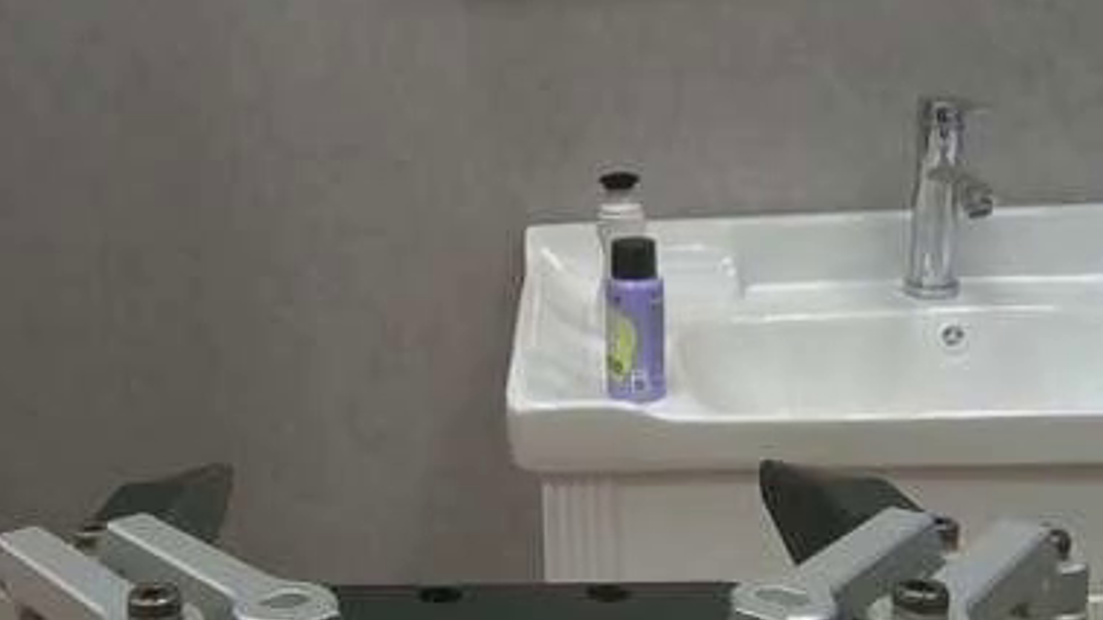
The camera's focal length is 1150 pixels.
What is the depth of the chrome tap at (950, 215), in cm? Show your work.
True span ≈ 18.9 cm
Endpoints: (944, 297), (960, 102)
Span in the image = √((960 - 944)² + (297 - 102)²) = 196 px
Distance from the camera = focal length × true span / span in the image = 1150 × 18.9 / 196 = 110.9 cm
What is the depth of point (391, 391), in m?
1.271
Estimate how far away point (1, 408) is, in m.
1.322
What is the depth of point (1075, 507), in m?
0.729
